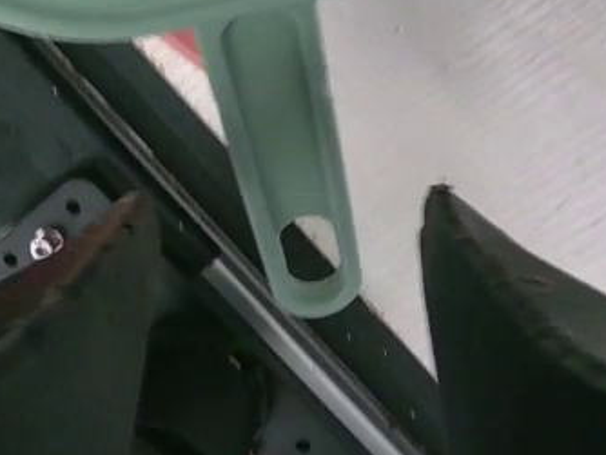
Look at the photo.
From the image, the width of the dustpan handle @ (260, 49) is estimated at 2.1 cm.
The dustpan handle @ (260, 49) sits 14.3 cm from the camera.
